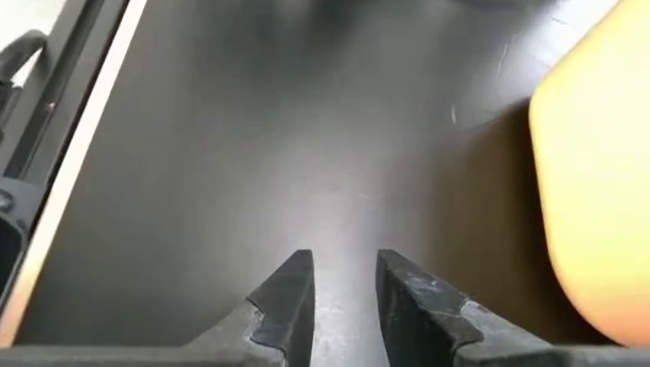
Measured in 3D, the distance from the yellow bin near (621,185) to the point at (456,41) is 12.8cm.
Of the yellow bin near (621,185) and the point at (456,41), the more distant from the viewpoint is the point at (456,41).
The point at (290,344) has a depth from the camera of 6.2cm.
